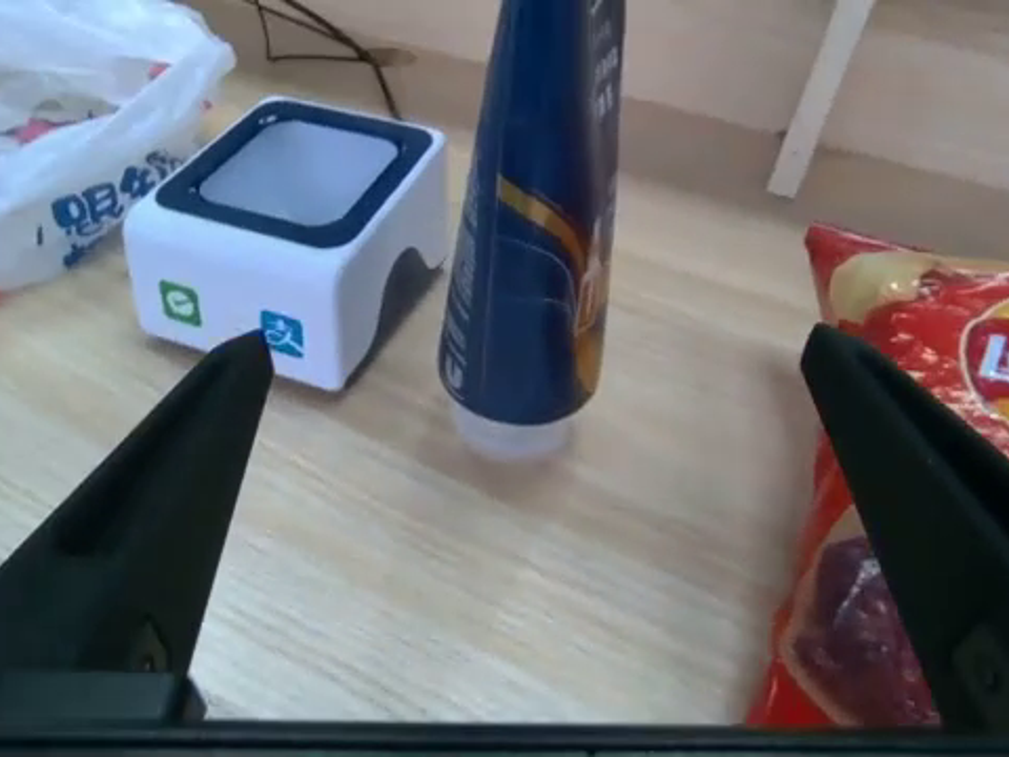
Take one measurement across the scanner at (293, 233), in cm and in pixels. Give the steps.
Real size ~ 12.3 cm
Edges: (153, 190), (435, 277)
Size in the image = sqrt((435 - 153)**2 + (277 - 190)**2) = 295 px
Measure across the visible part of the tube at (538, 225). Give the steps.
Real size ~ 4.5 cm
Edges: (461, 217), (613, 234)
Size in the image = sqrt((613 - 461)**2 + (234 - 217)**2) = 153 px
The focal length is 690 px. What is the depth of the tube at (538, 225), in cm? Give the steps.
Distance from the camera = focal length * real size / size in the image = 690 * 4.5 / 153 = 20.3 cm
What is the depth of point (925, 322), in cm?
22.2
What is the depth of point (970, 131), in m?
0.445
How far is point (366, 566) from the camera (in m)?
0.230
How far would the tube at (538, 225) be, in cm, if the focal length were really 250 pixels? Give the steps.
Distance from the camera = focal length * real size / size in the image = 250 * 4.5 / 153 = 7.4 cm
